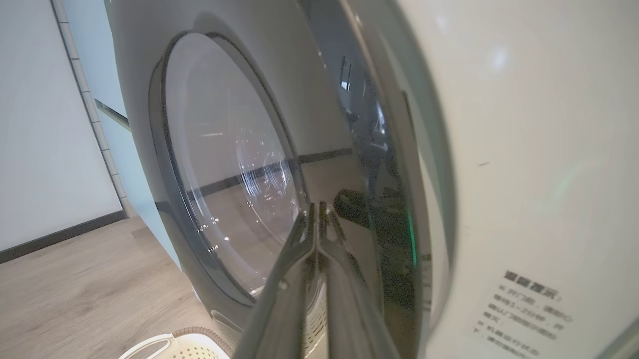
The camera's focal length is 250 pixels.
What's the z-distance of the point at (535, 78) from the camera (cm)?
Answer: 7.4 cm
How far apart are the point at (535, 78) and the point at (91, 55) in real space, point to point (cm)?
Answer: 83.1 cm
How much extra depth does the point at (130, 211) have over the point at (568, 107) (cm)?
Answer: 93.2 cm
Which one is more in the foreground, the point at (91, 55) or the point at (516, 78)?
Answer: the point at (516, 78)
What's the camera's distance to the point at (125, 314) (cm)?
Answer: 62.5 cm
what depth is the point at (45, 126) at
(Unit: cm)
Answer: 73.2 cm
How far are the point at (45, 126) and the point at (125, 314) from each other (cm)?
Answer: 64.5 cm
